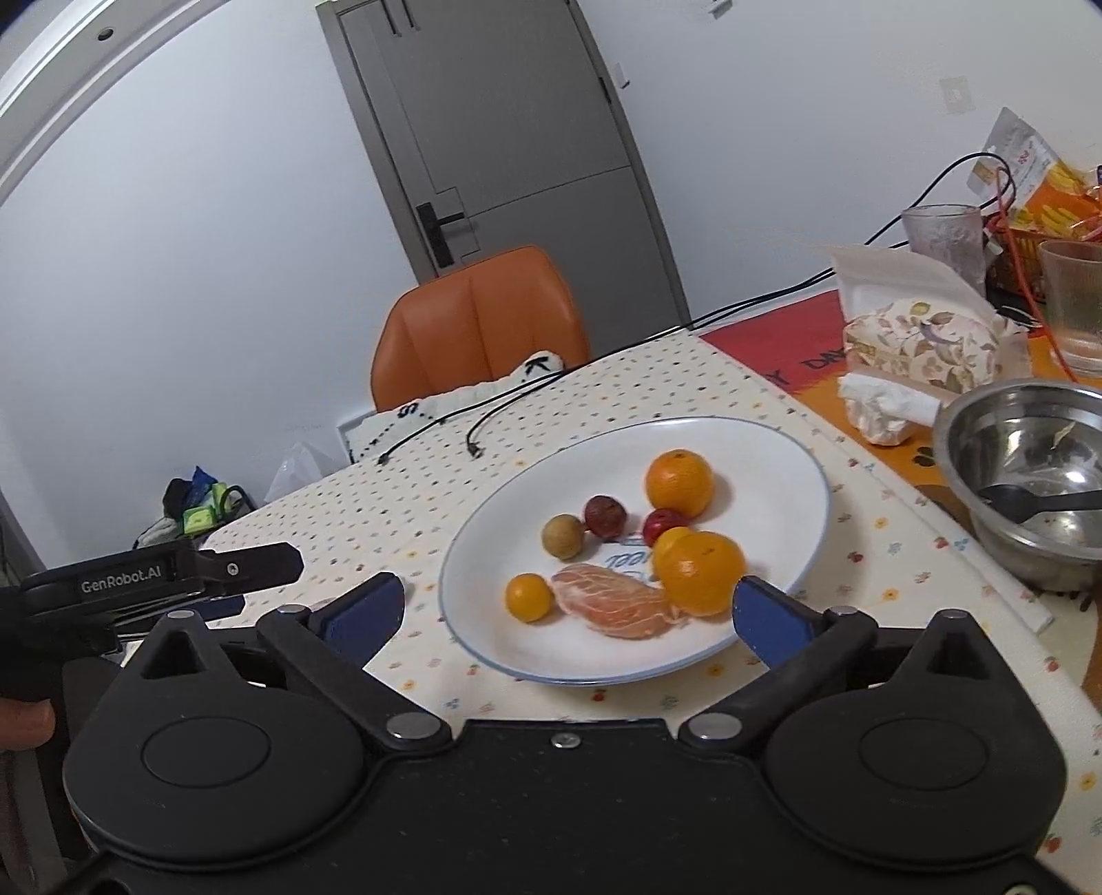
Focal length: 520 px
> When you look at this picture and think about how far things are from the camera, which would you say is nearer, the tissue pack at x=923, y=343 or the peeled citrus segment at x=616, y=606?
Pretty sure it's the peeled citrus segment.
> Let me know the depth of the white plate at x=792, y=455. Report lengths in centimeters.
Close to 25.7 cm.
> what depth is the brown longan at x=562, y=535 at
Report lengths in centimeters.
28.7 cm or so.
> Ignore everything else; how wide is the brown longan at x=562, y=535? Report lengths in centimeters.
Around 2.6 cm, I'd say.
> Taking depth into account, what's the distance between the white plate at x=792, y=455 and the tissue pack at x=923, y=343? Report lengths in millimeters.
Around 146 mm.
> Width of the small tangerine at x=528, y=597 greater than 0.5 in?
yes
